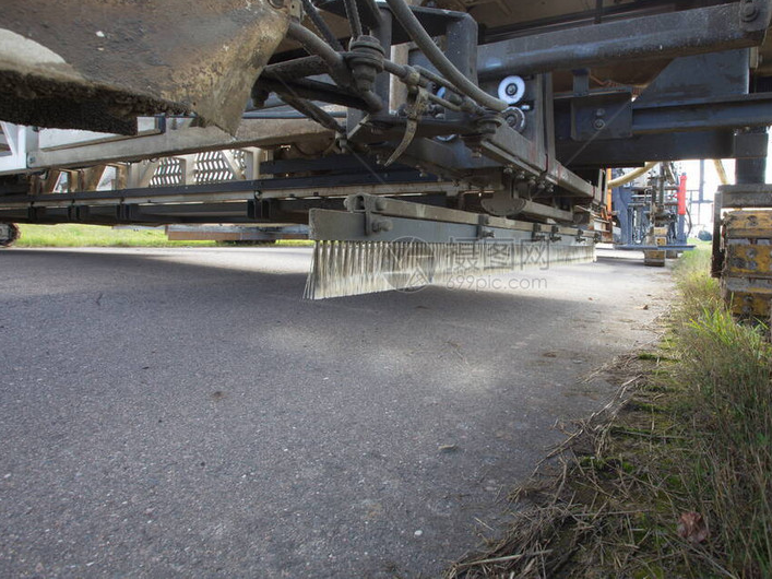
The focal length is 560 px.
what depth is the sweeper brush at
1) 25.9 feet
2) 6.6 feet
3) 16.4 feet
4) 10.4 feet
4
